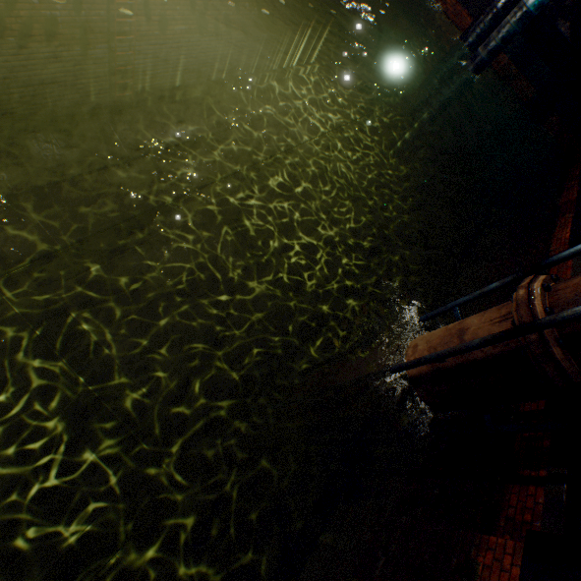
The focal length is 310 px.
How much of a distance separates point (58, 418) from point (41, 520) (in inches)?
59.1

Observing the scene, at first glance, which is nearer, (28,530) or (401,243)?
(28,530)

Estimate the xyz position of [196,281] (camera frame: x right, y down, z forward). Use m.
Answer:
(-2.30, -0.21, 7.79)

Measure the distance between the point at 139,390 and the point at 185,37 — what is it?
26.6 feet

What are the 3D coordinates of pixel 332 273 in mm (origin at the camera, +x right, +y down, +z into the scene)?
(1338, -512, 9843)

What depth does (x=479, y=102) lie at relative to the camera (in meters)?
13.9

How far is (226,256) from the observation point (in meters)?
8.41

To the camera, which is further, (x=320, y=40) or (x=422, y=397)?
(x=320, y=40)

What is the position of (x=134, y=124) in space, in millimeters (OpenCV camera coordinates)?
(-3836, -4080, 8003)

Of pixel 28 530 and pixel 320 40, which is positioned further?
pixel 320 40

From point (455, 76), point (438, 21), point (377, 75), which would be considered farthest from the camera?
point (377, 75)

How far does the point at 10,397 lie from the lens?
5.38 metres

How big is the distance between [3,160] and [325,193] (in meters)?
8.54

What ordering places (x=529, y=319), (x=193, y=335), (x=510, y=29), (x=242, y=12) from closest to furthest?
(x=529, y=319), (x=193, y=335), (x=242, y=12), (x=510, y=29)

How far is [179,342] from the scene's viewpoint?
23.0 feet

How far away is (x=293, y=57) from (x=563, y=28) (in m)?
11.3

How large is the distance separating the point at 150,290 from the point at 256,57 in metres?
8.06

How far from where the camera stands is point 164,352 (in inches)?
267

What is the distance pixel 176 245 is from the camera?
793cm

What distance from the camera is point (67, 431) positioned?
546 cm

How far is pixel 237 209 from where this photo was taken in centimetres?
908

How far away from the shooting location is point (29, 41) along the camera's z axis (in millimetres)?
5646

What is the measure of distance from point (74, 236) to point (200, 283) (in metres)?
2.70
